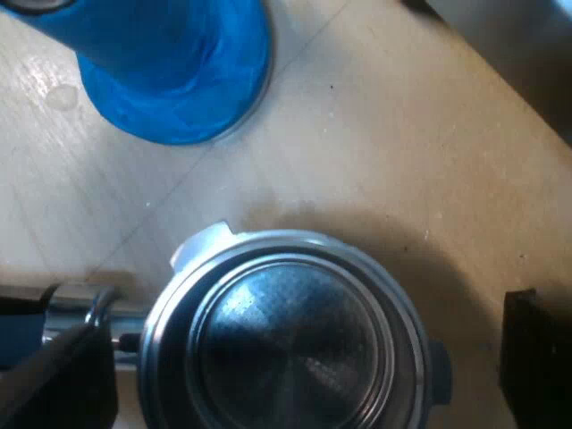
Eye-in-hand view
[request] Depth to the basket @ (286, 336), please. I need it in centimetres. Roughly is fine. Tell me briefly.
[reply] 13 centimetres.
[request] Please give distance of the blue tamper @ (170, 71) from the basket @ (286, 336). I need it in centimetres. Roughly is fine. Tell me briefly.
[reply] Around 7 centimetres, point to point.
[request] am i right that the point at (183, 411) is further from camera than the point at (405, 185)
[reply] no
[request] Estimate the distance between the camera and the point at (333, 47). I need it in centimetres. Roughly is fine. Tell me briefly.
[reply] About 15 centimetres from the camera.
